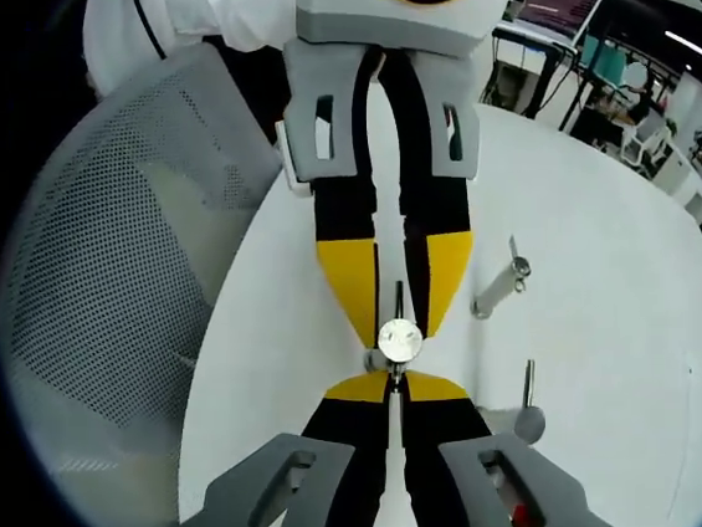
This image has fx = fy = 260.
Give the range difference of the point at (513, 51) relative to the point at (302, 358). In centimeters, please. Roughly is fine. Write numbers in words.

ninety-three centimetres

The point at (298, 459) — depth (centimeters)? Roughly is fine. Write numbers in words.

five centimetres

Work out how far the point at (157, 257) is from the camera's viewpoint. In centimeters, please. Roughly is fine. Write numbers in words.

sixteen centimetres

